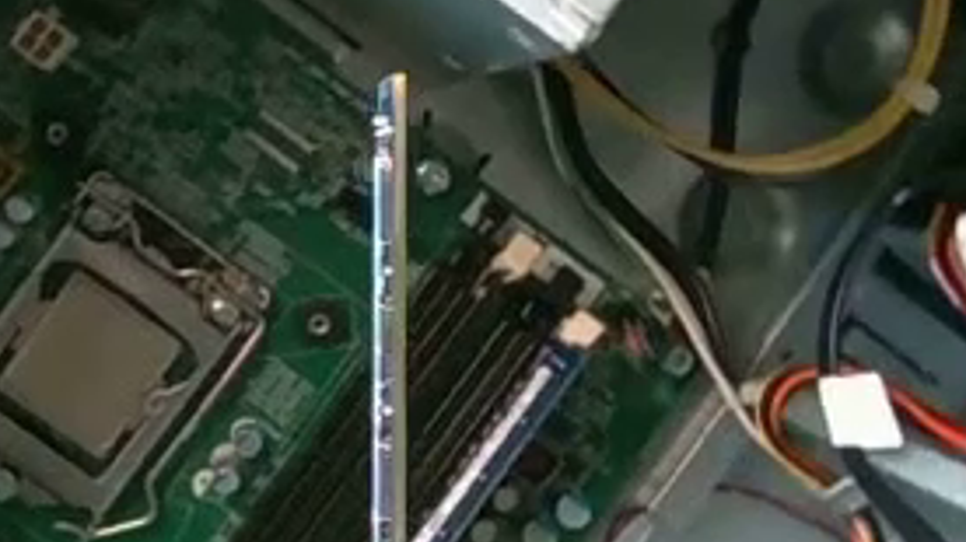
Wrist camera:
### Which way must the camera pan, left or right, for the CPU socket to arrive at the middle of the frame?
a. right b. left
b.

### If only the right half of the picture were kept, would the CPU socket be cropped out?
a. no b. yes
b.

